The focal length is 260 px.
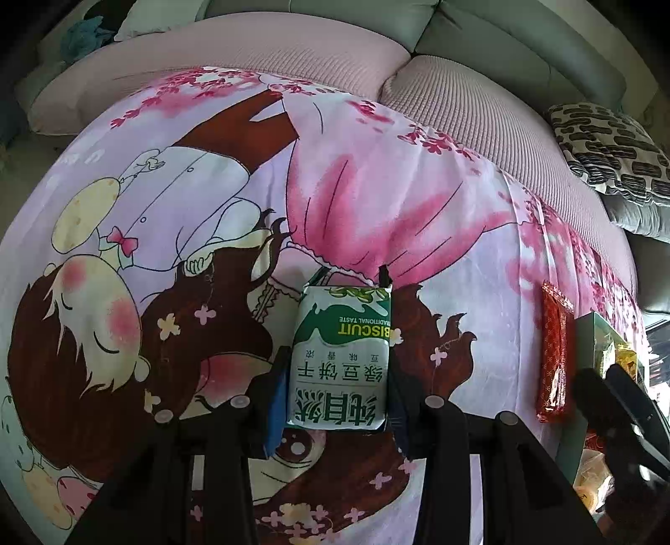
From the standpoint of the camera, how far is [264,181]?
0.144 metres

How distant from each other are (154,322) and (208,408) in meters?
0.052

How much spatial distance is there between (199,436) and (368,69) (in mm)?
490

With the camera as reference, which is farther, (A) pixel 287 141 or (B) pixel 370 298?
(A) pixel 287 141

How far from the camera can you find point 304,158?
0.159 metres

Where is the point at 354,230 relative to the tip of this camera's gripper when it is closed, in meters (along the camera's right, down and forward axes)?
(0.013, -0.069, 0.019)

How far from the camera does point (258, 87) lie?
7.62 inches

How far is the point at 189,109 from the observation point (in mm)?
163

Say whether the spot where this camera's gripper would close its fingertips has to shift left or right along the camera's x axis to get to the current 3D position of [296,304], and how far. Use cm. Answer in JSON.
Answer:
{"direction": "left", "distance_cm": 1.9}

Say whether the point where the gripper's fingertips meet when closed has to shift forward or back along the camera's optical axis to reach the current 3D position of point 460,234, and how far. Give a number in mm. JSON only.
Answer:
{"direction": "forward", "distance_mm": 40}

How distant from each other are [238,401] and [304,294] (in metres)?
0.053

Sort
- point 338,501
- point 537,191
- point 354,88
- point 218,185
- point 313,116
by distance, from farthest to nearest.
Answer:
1. point 354,88
2. point 537,191
3. point 313,116
4. point 218,185
5. point 338,501

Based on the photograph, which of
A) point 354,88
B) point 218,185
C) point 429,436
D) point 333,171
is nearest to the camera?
point 429,436

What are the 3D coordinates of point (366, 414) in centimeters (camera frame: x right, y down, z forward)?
(1.3, 5.2, 9.6)

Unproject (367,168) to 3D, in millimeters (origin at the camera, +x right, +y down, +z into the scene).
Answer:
(25, -87, 171)

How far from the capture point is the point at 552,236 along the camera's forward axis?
0.681ft

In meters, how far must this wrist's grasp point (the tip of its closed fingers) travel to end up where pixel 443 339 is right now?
0.065

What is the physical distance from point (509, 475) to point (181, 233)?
17.4 cm

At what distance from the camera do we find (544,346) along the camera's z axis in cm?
15.0

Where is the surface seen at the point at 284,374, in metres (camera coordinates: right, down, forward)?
(-0.020, 0.035, 0.099)

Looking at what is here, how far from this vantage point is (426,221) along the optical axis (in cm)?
16.8

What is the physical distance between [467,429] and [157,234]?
0.169 meters

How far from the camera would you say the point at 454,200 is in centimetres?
18.3

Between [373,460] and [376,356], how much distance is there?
0.060m

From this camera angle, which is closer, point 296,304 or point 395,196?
point 296,304

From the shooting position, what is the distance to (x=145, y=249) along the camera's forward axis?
115 mm

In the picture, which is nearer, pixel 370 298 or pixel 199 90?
pixel 370 298
